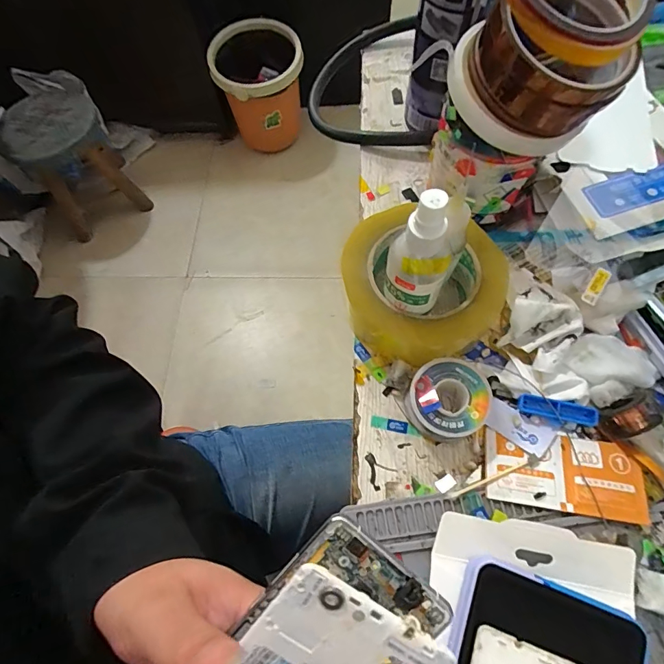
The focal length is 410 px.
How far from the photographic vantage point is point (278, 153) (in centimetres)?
146.4

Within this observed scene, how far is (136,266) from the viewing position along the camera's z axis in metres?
1.263

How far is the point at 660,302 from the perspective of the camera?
11.53 inches

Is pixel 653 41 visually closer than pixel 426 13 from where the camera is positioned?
No

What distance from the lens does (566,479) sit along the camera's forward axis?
0.904 feet

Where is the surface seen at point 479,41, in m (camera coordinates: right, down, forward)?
(0.093, -0.183, 0.257)

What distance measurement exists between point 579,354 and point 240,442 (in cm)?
38.0

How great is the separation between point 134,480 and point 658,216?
405 mm

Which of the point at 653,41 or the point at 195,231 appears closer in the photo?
the point at 653,41

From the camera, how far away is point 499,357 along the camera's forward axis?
32.3 cm

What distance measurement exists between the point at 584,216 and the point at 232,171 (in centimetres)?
136.8

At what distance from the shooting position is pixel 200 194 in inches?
56.78

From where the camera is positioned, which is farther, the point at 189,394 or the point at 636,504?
the point at 189,394

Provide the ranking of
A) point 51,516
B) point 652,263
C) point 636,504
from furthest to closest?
point 652,263 → point 636,504 → point 51,516

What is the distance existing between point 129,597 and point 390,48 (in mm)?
583

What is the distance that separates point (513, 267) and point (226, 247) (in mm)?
1091

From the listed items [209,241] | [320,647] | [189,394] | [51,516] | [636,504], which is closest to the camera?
[320,647]

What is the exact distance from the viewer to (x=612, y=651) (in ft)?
0.739

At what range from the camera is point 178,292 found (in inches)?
48.97

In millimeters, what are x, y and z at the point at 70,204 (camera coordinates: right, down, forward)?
(-826, -402, 1292)

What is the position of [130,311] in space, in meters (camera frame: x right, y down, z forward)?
(-0.597, -0.060, 1.214)

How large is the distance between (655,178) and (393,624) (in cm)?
36.4

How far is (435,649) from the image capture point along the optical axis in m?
0.149
